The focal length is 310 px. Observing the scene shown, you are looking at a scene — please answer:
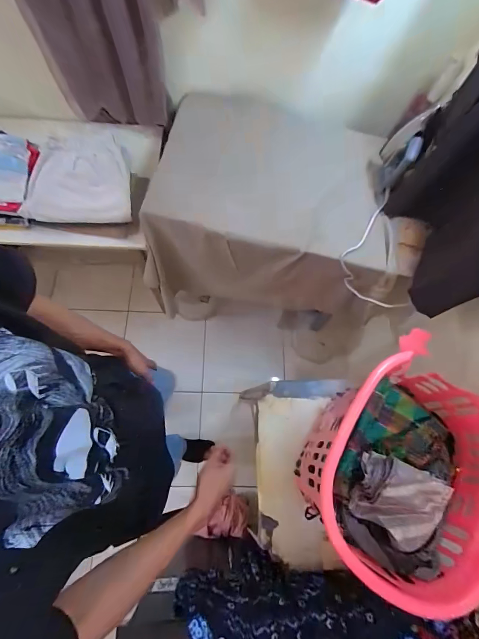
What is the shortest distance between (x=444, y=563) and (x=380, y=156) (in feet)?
3.241

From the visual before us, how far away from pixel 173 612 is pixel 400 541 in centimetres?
53.1

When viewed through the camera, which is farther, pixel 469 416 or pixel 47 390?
pixel 469 416

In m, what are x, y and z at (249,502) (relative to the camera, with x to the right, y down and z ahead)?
(0.040, 0.749, 1.278)

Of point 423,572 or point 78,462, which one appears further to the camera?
point 423,572

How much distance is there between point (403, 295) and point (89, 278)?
140.4 centimetres

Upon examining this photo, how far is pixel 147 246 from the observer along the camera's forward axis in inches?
37.38

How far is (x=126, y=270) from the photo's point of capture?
5.212ft

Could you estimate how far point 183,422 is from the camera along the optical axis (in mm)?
1433

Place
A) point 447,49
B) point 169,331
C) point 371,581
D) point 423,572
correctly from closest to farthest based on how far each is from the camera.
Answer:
point 371,581 < point 423,572 < point 447,49 < point 169,331

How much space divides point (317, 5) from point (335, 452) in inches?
40.85

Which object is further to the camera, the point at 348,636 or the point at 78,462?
the point at 348,636

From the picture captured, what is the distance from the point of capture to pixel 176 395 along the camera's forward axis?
1.458 meters

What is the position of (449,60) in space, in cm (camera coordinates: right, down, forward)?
(59.8, -74.0, 89.3)

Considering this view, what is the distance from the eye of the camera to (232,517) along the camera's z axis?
124.6cm

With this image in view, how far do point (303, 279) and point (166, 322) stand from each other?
0.873 m

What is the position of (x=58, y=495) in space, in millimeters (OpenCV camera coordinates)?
(-152, 147, 262)

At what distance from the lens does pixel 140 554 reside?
0.452 metres

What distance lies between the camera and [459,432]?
0.785m

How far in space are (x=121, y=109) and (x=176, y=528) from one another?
1230 millimetres

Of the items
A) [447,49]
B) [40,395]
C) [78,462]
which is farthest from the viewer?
[447,49]

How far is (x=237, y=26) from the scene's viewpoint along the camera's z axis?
88.9 centimetres

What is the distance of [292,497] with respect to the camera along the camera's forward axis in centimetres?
94.5
